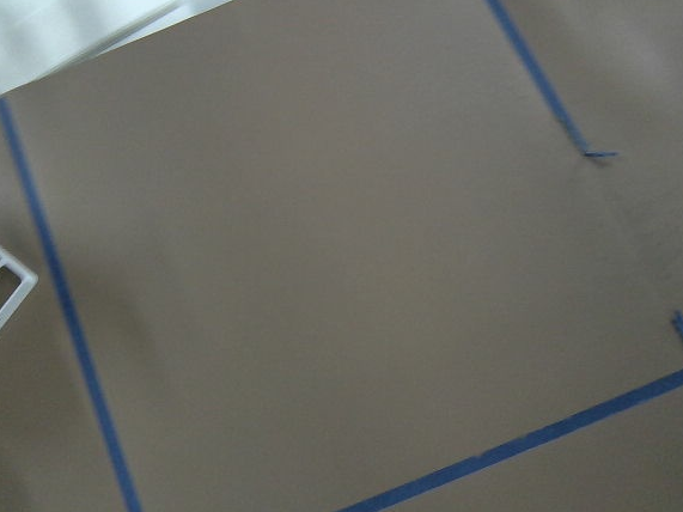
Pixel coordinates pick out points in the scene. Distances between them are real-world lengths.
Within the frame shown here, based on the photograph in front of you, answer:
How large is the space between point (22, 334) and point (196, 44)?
0.251 meters

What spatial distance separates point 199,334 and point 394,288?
0.139m

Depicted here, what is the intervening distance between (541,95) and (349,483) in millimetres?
305

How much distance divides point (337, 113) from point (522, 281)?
18.0 centimetres

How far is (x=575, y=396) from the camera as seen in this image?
0.366 meters

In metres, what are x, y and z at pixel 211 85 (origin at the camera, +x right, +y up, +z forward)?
(-0.100, 0.131, 0.424)

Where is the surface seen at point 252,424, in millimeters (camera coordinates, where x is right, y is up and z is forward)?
(-59, -113, 374)

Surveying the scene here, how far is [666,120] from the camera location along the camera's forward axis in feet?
1.312

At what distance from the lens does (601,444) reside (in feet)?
1.179

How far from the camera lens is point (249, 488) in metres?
0.366

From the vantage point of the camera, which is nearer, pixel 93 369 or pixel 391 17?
pixel 93 369

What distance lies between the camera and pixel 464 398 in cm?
36.9

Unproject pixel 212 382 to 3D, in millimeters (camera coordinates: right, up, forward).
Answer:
(-88, -86, 381)

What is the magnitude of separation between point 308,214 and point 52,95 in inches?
8.88

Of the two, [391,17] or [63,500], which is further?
[391,17]

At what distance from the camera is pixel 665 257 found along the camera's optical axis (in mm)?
381

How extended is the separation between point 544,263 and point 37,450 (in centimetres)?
36.9

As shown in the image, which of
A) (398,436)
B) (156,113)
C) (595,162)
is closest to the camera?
(398,436)

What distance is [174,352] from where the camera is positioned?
386mm

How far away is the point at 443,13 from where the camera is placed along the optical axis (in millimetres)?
427

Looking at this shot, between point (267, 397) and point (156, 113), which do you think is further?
point (156, 113)

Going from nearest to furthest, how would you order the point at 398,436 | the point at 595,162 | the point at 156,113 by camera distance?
the point at 398,436 < the point at 595,162 < the point at 156,113

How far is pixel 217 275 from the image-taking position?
1.295ft
